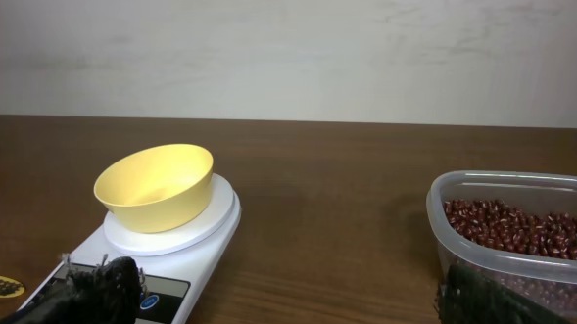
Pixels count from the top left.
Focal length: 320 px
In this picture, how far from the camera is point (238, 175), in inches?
19.0

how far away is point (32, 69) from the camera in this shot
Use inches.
29.2

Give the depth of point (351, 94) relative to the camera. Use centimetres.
59.1

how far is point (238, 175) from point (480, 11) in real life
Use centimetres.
44.8

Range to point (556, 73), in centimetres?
49.3

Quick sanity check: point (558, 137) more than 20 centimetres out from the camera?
yes

